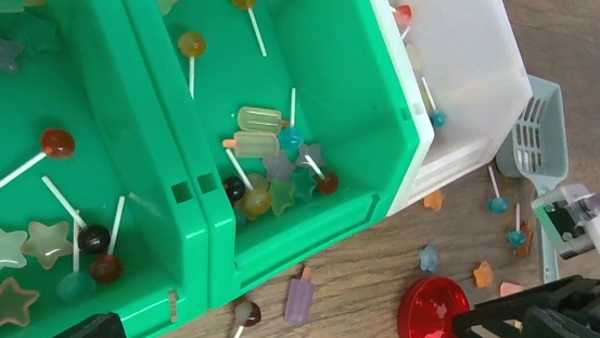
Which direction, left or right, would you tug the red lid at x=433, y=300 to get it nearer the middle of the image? left
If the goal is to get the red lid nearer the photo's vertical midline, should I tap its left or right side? right
